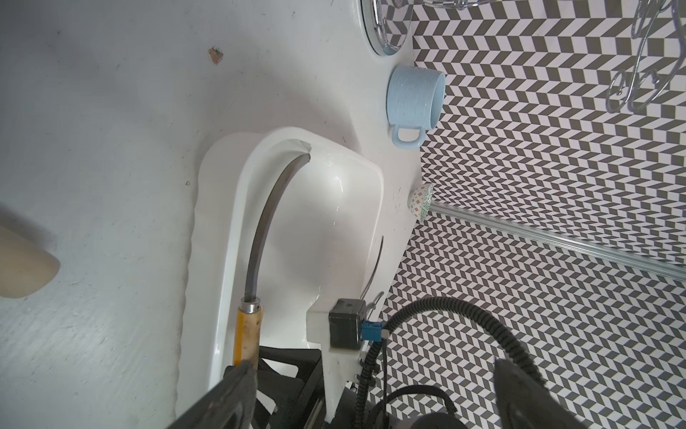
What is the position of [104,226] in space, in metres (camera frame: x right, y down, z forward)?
(-0.170, -0.002, 0.158)

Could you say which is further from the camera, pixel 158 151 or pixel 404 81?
pixel 404 81

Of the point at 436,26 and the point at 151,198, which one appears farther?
the point at 436,26

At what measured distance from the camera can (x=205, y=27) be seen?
0.587 ft

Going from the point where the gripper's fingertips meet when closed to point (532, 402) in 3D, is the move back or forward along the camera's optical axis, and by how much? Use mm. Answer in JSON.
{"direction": "back", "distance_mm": 26}

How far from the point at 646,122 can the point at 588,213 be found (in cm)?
31.8

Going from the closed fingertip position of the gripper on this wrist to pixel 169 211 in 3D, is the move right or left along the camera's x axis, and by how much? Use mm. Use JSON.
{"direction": "left", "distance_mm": 153}

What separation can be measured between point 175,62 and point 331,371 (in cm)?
24.7

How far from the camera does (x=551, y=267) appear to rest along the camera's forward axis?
79.8cm

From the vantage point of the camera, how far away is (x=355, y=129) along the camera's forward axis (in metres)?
0.40

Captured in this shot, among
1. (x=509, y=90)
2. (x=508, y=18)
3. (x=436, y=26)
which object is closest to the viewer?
(x=508, y=18)

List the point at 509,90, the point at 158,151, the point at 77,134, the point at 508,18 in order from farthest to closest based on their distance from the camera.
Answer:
the point at 509,90
the point at 508,18
the point at 158,151
the point at 77,134

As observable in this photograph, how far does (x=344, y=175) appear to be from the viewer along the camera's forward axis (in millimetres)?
347

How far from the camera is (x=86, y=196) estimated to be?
0.15 m

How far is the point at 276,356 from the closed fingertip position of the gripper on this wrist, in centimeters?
19.8

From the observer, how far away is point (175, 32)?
0.16m

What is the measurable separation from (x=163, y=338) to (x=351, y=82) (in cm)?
36.2

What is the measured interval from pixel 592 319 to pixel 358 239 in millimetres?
816

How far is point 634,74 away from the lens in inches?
15.51

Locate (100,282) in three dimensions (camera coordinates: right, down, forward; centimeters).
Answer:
(-17.9, 3.4, 16.4)

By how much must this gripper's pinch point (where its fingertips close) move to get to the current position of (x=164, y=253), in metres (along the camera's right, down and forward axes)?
(-0.161, -0.032, 0.100)

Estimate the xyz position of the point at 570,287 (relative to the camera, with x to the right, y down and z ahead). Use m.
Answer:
(0.658, 0.172, 0.767)

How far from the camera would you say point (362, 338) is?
19.8 cm

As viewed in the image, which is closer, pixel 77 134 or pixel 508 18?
pixel 77 134

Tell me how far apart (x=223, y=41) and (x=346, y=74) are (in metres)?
0.18

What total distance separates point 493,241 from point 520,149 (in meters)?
0.35

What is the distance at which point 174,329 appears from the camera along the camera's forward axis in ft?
0.72
